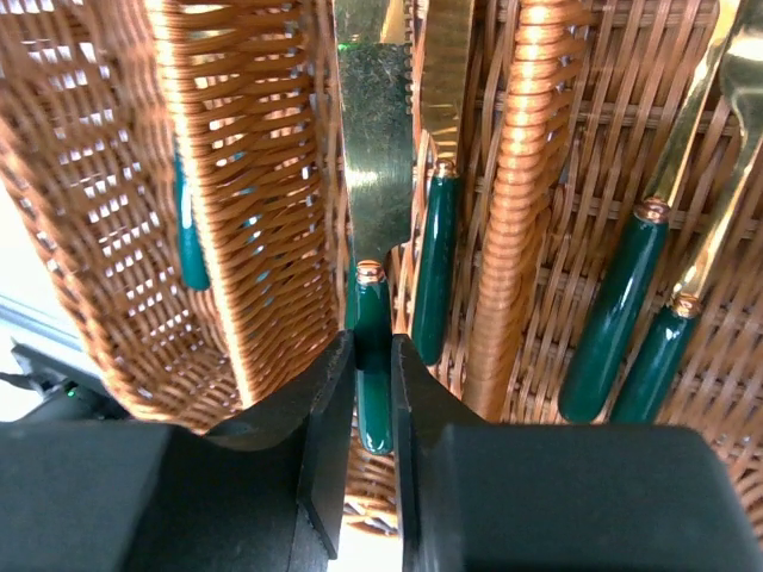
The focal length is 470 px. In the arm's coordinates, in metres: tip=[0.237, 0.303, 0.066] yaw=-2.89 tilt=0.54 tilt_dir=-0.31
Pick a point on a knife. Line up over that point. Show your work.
Knife: at (372, 29)
Where the gripper would land: (373, 342)
Offset right in the image ≈ 0.002 m
Offset up in the image ≈ 0.088 m
Image right, in the arm's axes = (cos(yaw), sin(yaw)) = (cos(-2.89), sin(-2.89)) = (-0.969, -0.249)
Image up, in the arm's axes = (-sin(yaw), cos(yaw)) = (0.249, -0.969)
Move = offset right · image right + offset up · image up = 0.002 · (-0.969, -0.249) + 0.088 · (0.249, -0.969) = (0.020, -0.086) m
Goal = tip + move = (0.237, 0.303) + (0.020, -0.086) = (0.257, 0.217) m
Length of the move = √(0.020² + (-0.086)²) = 0.088 m
Lined up before moving (within 0.02 m)? 0.088 ≥ 0.02, so no
